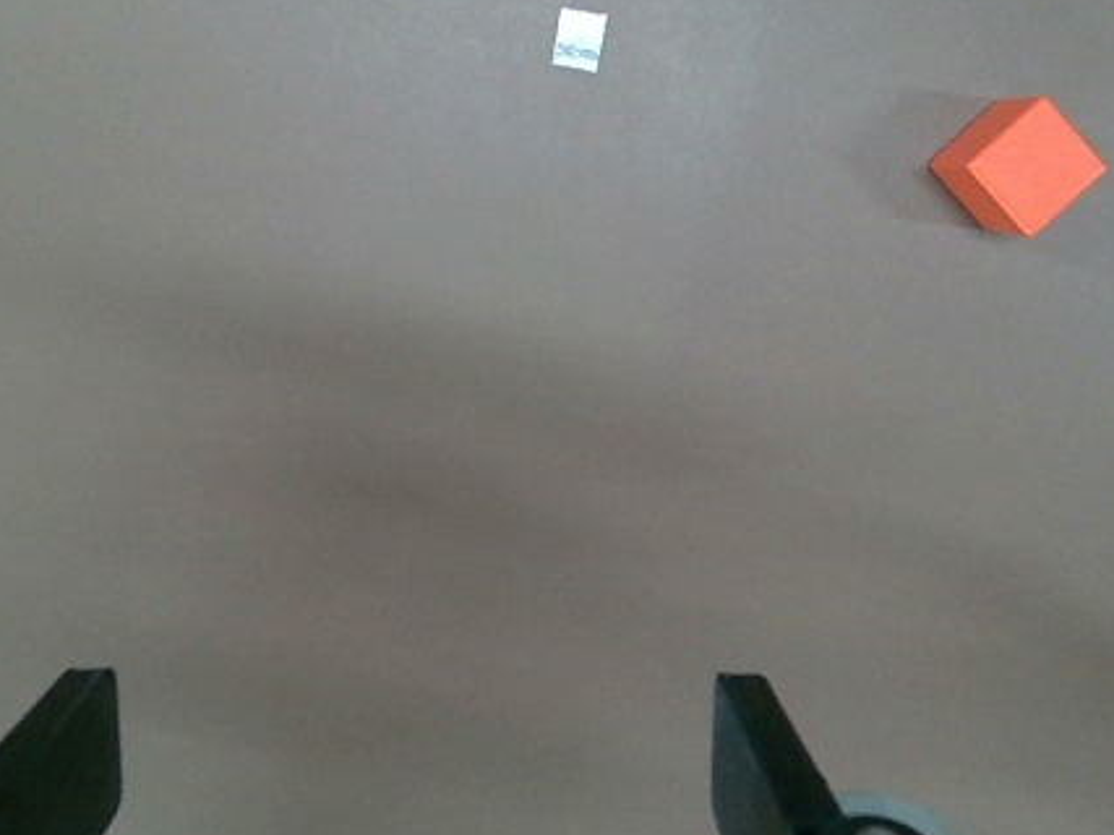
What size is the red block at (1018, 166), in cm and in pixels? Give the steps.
Physical size: about 6.2 cm
Endpoints: (976, 118), (1059, 212)
Size in the image = sqrt((1059 - 976)^2 + (212 - 118)^2) = 125 px
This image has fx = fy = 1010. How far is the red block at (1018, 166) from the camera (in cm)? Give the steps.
Distance from the camera = focal length * physical size / size in the image = 1010 * 6.2 / 125 = 50.1 cm
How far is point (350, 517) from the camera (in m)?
0.574
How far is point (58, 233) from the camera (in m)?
0.551
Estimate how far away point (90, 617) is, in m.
0.590
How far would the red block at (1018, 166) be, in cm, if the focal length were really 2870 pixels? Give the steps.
Distance from the camera = focal length * physical size / size in the image = 2870 * 6.2 / 125 = 142.4 cm
